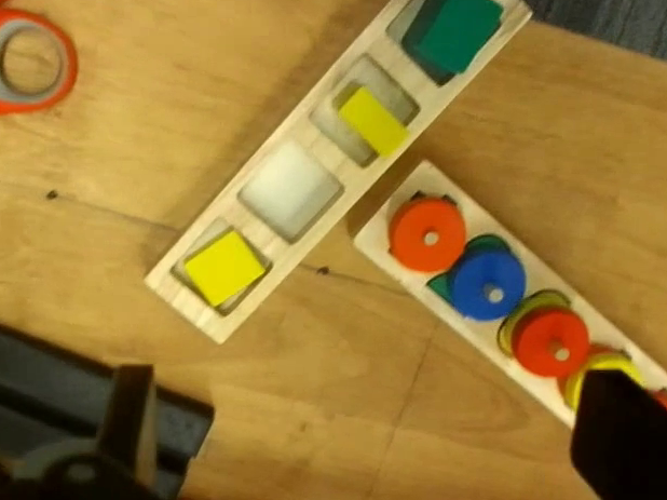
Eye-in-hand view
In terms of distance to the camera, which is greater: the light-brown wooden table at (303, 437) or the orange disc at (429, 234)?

light-brown wooden table

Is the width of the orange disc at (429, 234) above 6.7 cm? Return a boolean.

False

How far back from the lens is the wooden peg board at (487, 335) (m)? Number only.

0.411

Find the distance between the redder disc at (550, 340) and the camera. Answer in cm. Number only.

39.6

